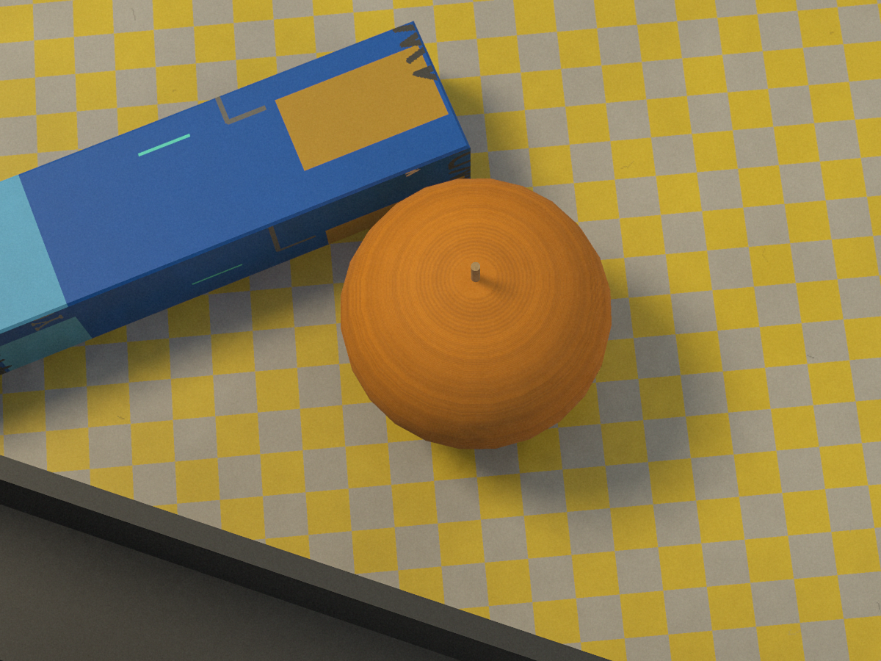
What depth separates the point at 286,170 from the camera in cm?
54.9

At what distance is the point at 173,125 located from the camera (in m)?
0.554

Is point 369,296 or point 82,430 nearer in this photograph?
point 369,296

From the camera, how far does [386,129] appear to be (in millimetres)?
552

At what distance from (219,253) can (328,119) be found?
51 millimetres

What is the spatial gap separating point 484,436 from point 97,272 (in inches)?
4.85

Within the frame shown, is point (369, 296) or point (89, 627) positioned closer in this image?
point (369, 296)

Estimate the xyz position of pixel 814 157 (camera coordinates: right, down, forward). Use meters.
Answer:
(0.117, -0.054, 0.586)

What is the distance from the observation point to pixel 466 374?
503 millimetres

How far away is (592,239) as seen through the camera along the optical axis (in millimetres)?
580

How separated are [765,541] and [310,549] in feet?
0.443

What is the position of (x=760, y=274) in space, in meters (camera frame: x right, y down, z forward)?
(0.099, -0.017, 0.576)

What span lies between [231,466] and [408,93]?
12.4 centimetres

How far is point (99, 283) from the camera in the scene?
0.541 m

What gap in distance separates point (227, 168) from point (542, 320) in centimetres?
11.1

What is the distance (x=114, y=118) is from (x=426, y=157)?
0.363 ft

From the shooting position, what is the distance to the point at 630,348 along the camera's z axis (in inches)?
22.47

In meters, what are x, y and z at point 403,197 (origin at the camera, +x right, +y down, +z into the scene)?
(-0.011, -0.041, 0.568)

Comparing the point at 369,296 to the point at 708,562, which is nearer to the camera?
the point at 369,296

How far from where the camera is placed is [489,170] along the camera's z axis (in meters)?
0.587

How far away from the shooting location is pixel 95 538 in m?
0.555
